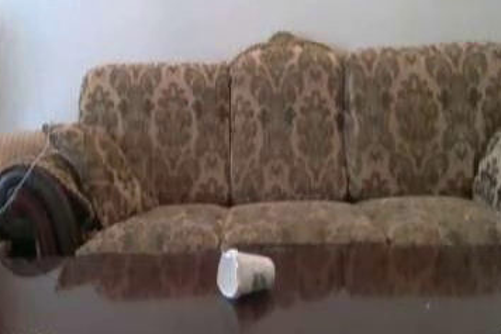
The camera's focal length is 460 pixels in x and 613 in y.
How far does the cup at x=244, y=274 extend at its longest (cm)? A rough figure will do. It comes to about 11 cm.
